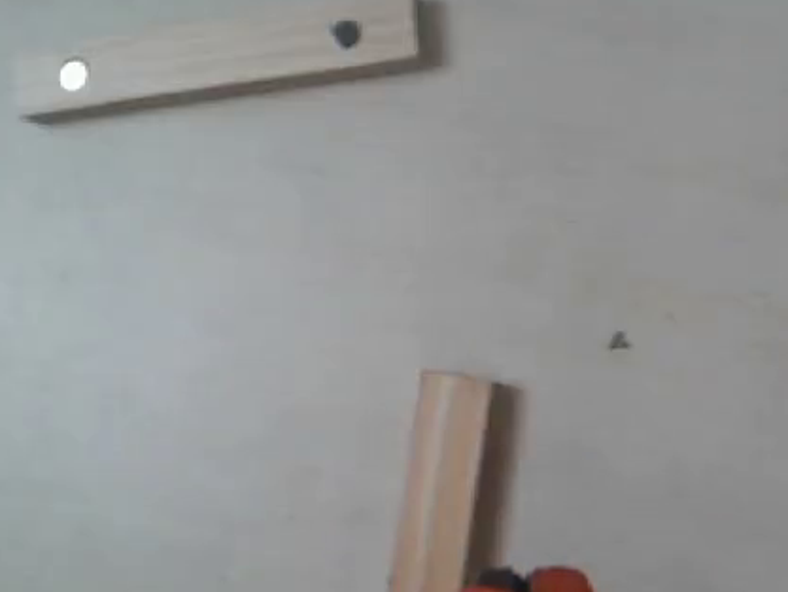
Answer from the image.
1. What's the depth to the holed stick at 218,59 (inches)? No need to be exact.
9 inches
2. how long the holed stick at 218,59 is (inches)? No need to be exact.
4 inches
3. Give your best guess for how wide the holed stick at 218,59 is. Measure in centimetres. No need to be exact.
2 centimetres
